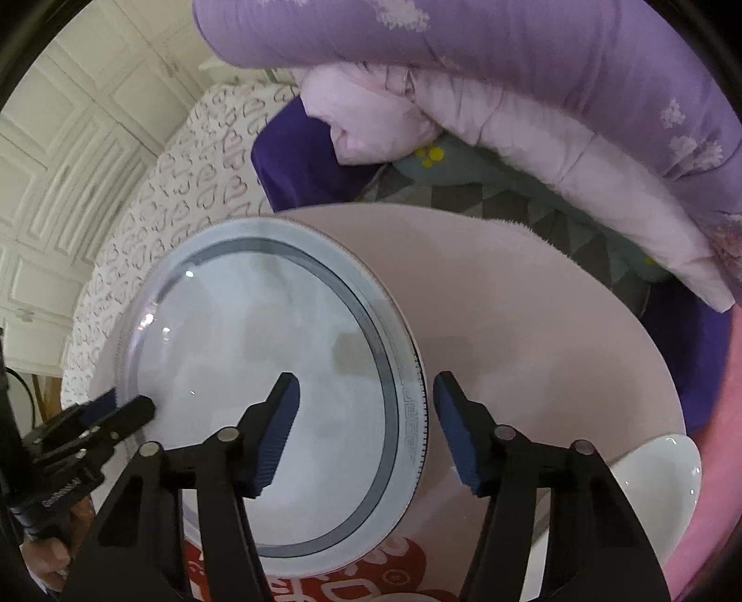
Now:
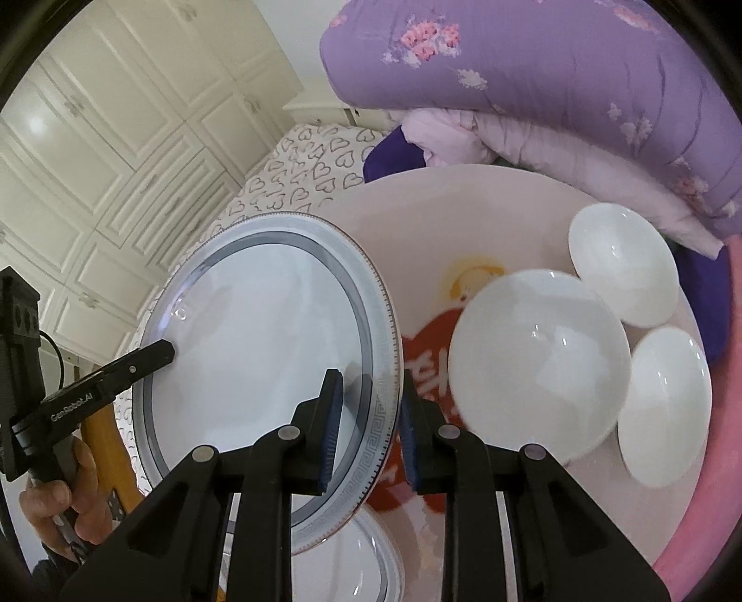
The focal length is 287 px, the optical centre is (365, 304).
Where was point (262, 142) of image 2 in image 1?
[182, 107]
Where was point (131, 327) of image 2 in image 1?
[69, 330]
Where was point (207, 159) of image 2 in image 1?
[120, 136]
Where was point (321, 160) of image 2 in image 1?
[232, 128]
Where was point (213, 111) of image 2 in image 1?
[125, 83]
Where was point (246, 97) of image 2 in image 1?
[163, 60]
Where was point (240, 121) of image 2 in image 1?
[156, 87]
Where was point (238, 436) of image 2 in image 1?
out of view
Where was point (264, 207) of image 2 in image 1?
[171, 192]
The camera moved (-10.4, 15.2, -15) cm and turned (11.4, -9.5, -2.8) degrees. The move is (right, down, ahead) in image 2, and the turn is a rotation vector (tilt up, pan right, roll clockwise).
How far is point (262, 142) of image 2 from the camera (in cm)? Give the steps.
Same point in image 1: (182, 107)
Lens distortion: too large to triangulate
Depth by eye ≈ 157.5 cm
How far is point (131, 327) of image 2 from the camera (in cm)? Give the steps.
Same point in image 1: (69, 330)
Lens distortion: too large to triangulate
Depth by eye ≈ 143.5 cm
